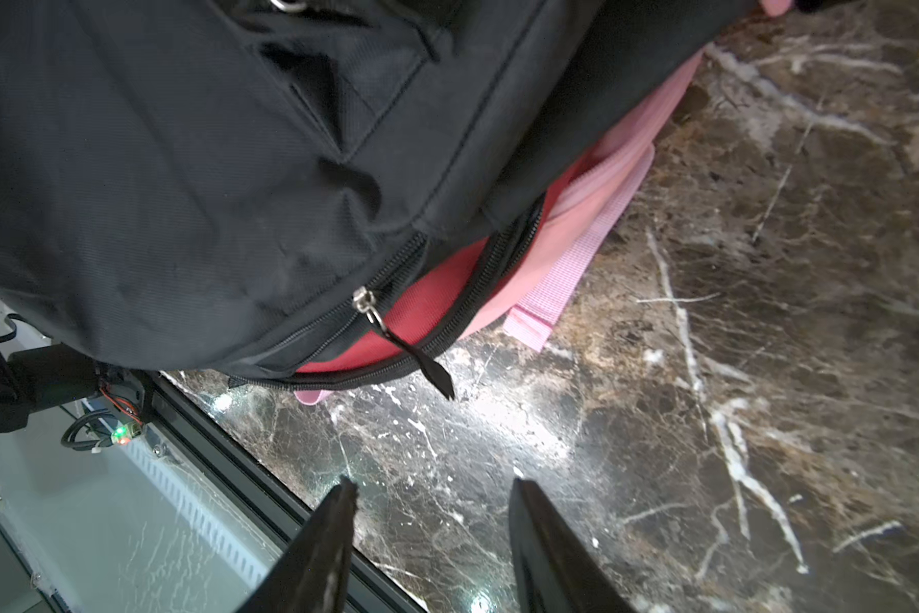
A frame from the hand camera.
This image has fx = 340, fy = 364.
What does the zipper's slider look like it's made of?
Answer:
Silver-coloured metal
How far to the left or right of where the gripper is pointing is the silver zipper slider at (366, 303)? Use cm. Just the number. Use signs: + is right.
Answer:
-2.4
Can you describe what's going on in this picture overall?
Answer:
A black bag with a partly open zipper, showing red inside and pink parts beneath, lies on a dark brown, marble-patterned surface with pale veins. Two dark gripper fingers reach in from the bottom edge. At the lower left there is a dark metal rail, some wiring with a small green light, and a pale surface beyond it.
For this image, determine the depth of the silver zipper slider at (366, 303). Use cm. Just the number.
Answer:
12.0
